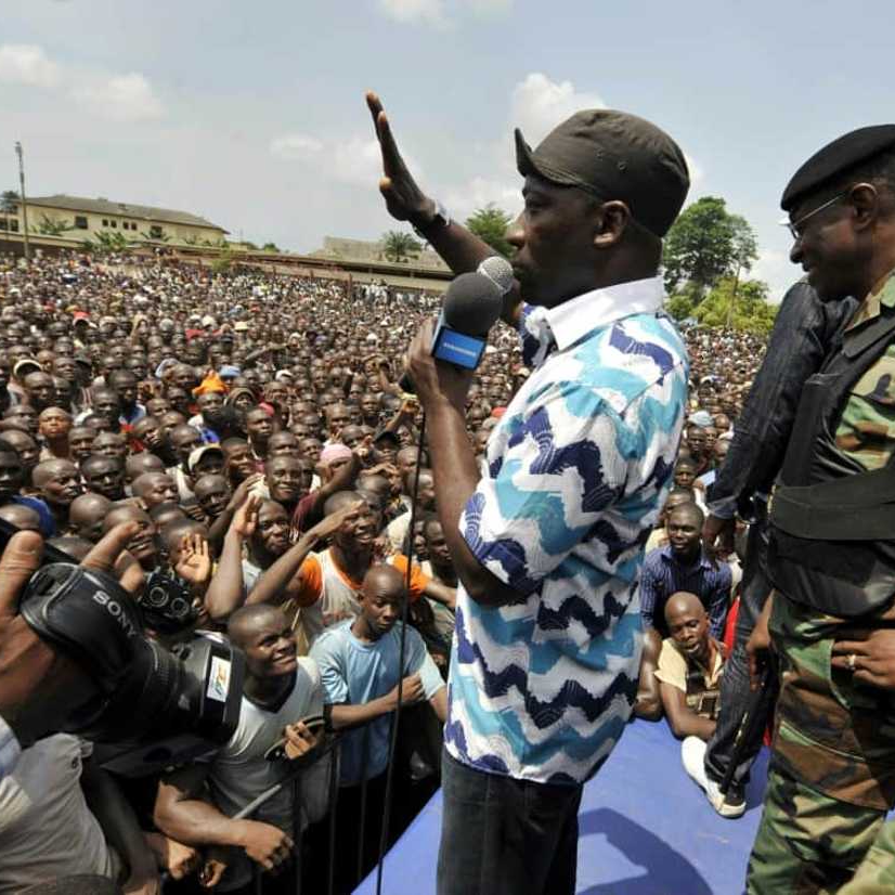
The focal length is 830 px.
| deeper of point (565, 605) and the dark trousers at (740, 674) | The dark trousers at (740, 674) |
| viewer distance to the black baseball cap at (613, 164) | 1.076 meters |
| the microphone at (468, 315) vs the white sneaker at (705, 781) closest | The microphone |
